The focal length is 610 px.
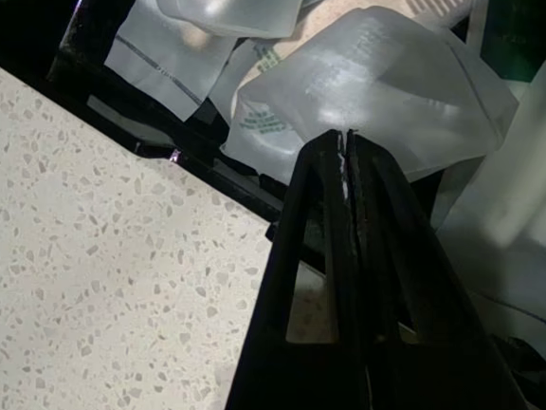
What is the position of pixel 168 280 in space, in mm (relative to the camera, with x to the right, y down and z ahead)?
(-40, 28, 236)

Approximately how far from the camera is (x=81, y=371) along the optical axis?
0.827ft

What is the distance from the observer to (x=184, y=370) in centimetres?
23.5

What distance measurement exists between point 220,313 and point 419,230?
0.460 feet

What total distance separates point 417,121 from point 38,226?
0.180 meters

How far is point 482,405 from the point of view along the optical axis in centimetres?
7.2

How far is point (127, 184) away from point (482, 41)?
144 mm

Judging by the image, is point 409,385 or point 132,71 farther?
point 132,71

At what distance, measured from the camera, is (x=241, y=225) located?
0.223 meters

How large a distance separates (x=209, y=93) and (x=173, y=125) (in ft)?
0.054

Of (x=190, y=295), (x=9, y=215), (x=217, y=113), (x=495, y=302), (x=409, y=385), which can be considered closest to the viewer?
(x=409, y=385)

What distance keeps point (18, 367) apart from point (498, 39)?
0.228 m

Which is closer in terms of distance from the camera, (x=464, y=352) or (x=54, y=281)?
(x=464, y=352)

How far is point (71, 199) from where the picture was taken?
0.821 ft

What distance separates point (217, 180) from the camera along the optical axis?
17.7 centimetres

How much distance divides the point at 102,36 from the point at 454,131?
142 mm

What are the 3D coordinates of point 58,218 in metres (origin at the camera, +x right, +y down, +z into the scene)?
(-0.088, 0.005, 0.253)

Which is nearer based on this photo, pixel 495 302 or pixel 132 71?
pixel 495 302

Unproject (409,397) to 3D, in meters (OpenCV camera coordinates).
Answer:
(0.017, 0.023, 0.074)

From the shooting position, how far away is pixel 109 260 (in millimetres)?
245

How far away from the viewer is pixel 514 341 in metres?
0.153

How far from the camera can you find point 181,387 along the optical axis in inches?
9.29

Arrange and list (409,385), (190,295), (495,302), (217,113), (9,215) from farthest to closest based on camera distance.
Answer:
(9,215) → (190,295) → (217,113) → (495,302) → (409,385)
